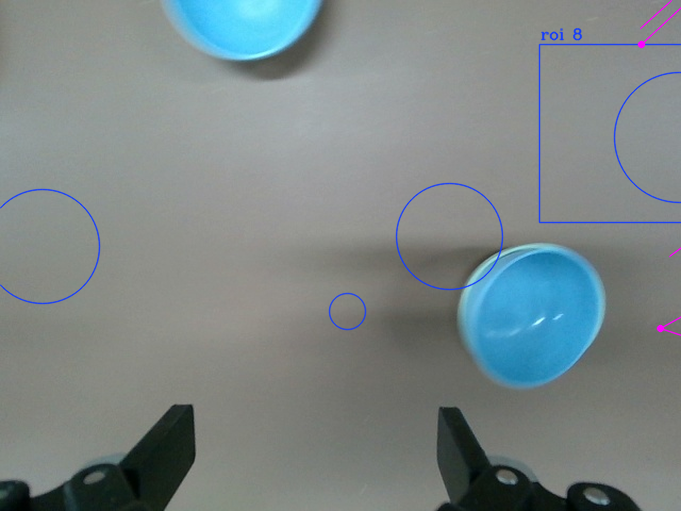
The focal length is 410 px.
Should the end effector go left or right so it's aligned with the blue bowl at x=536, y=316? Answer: right
